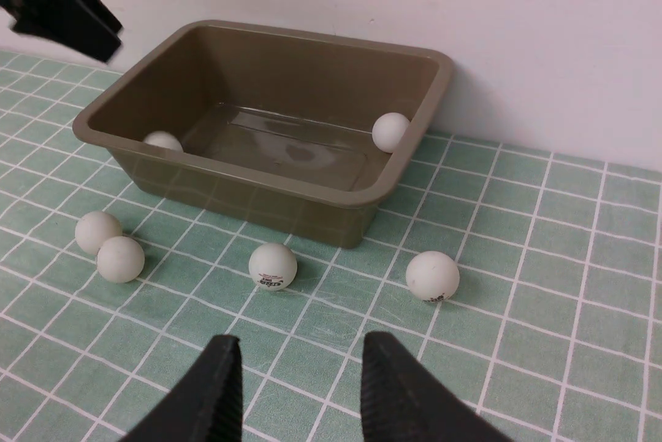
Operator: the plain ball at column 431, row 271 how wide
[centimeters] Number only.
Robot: 4.0
